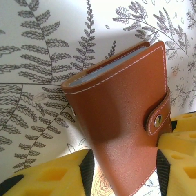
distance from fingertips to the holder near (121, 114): 2.5 cm
